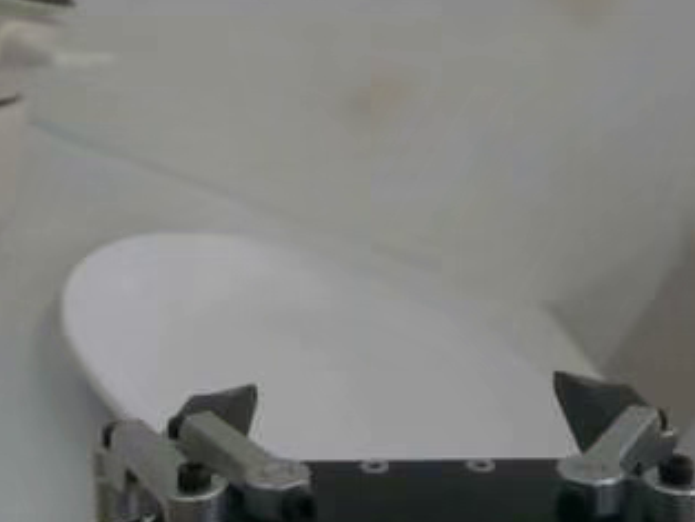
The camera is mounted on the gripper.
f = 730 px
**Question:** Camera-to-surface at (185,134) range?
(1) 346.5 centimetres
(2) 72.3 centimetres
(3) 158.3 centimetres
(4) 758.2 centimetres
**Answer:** 2

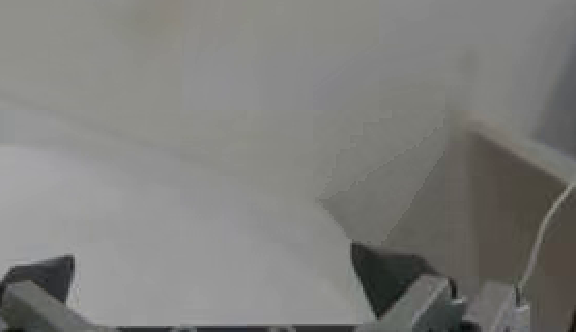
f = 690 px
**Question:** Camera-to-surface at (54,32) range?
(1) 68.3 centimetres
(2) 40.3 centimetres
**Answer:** 1

